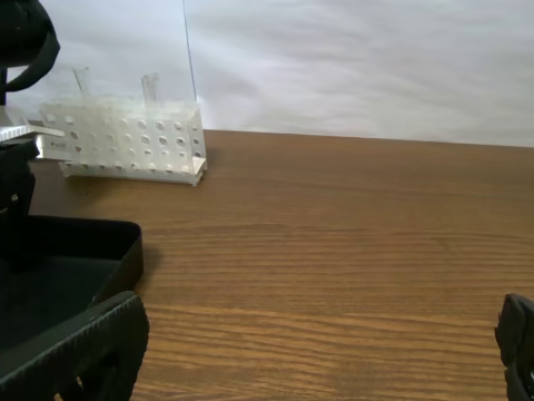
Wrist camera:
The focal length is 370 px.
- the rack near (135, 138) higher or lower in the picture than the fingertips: higher
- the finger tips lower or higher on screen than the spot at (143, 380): higher
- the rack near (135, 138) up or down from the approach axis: down
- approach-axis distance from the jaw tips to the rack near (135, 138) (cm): 35.2
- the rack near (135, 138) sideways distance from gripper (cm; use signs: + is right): -23.5
